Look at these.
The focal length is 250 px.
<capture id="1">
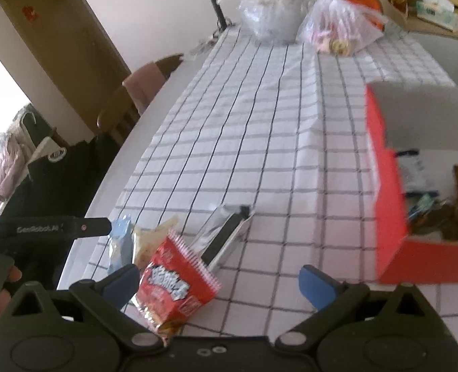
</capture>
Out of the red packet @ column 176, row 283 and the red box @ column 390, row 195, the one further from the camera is the red packet.
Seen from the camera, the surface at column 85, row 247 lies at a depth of 39.2 cm.
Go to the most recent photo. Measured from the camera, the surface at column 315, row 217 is 28.8 cm away.
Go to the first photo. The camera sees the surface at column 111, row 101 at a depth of 78.3 cm.
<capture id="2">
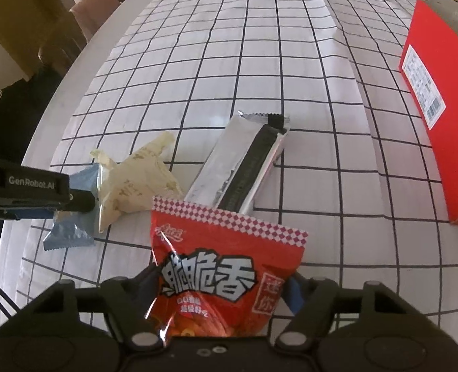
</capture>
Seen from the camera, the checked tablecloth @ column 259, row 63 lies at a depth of 26.2 cm.
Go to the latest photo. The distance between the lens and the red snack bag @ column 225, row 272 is 11.7 cm.
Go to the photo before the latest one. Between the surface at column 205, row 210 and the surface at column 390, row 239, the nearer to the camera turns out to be the surface at column 390, row 239.
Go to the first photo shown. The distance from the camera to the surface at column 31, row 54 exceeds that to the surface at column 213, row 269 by 110.7 cm.
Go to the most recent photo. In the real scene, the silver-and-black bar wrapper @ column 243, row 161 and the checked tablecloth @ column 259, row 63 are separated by 14.9 cm, point to point.
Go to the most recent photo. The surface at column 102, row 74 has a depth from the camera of 31.1 cm.
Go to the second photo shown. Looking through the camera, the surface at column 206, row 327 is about 10.9 cm away.
